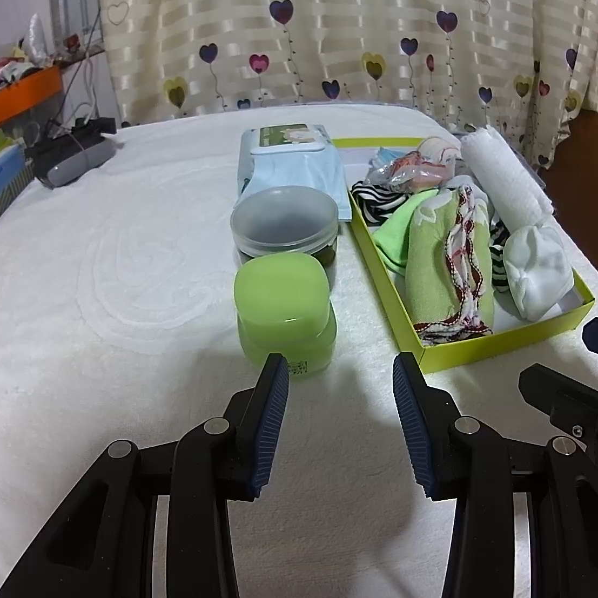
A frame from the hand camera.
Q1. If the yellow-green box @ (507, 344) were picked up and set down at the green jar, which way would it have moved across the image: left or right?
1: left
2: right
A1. 1: left

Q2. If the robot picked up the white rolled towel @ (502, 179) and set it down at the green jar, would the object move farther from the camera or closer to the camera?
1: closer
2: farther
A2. 1: closer

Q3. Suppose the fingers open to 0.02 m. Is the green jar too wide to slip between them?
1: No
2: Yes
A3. 2: Yes

